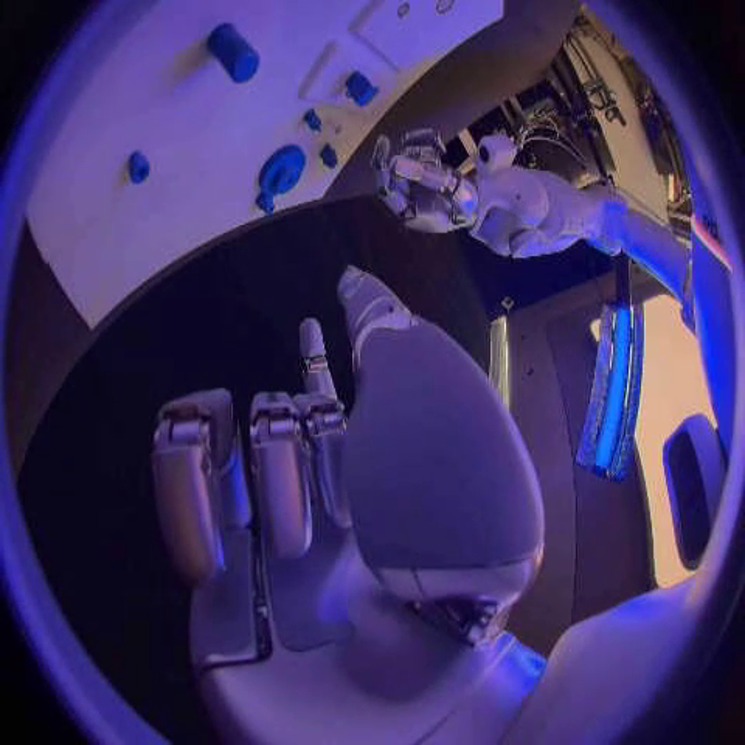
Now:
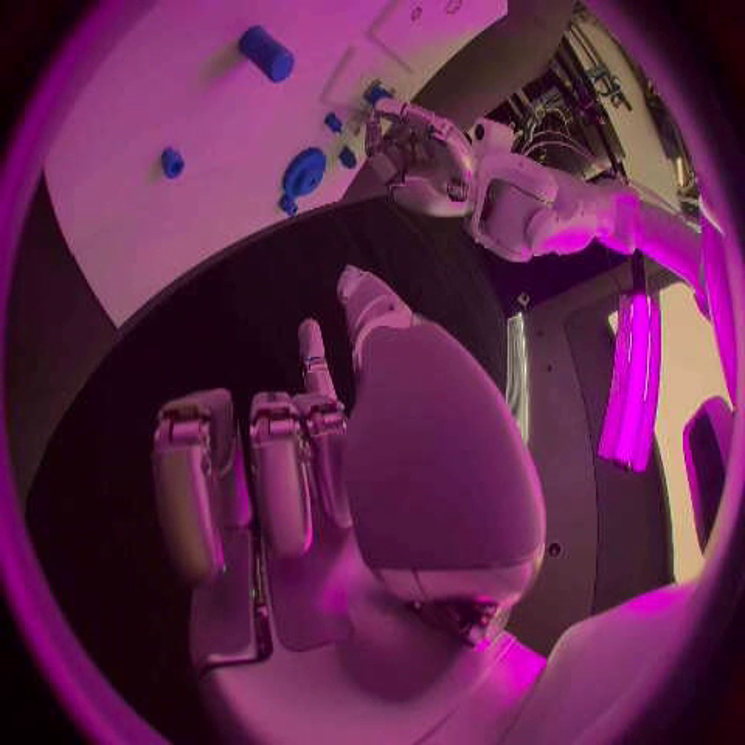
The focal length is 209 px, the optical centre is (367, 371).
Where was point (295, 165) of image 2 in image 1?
[272, 163]
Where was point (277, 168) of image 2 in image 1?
[252, 166]
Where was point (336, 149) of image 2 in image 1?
[316, 147]
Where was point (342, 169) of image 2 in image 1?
[323, 168]
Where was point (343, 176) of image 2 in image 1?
[324, 174]
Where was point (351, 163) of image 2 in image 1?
[332, 162]
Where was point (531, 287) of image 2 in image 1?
[516, 291]
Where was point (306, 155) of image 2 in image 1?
[283, 153]
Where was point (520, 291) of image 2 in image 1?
[505, 294]
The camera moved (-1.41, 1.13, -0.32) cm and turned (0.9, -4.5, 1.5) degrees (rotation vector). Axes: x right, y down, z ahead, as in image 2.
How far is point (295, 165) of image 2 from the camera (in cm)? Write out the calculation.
In image 1: (272, 163)
Lens distortion: too large to triangulate
Depth ~ 18.7 cm
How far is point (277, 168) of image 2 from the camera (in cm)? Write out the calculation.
In image 1: (252, 166)
Lens distortion: too large to triangulate
Depth ~ 17.7 cm
